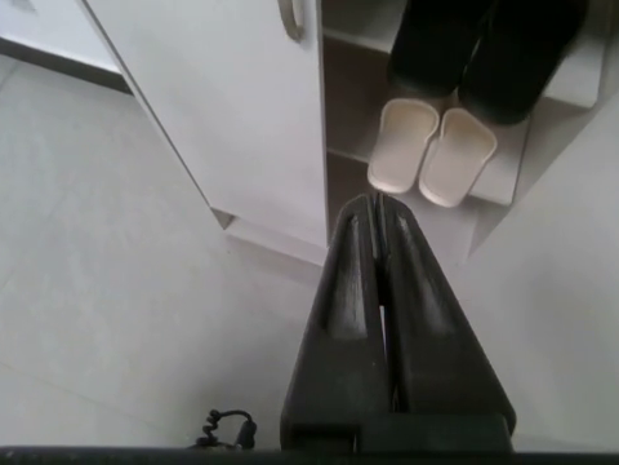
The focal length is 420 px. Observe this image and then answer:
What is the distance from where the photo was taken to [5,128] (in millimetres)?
1274

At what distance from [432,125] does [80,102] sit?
105.9cm

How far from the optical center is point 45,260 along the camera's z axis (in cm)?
110.3

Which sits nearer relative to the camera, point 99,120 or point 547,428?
point 547,428

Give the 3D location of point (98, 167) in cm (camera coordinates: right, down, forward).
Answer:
(-57.2, -17.8, 119.6)

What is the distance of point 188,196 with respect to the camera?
1133mm

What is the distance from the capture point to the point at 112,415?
0.967m

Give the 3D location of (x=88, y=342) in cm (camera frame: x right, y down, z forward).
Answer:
(-51.3, 25.7, 102.4)

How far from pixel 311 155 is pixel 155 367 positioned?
69.9cm

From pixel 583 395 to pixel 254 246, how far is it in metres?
0.796

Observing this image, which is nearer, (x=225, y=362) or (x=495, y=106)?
(x=495, y=106)

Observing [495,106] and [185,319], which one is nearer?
[495,106]

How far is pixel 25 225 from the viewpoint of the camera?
1148 millimetres

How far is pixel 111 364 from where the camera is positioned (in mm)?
1003

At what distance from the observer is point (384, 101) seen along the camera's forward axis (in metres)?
0.736

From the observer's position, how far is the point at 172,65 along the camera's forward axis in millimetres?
481

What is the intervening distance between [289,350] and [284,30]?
0.739 metres

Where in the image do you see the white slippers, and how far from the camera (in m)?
[431,142], 0.694 m
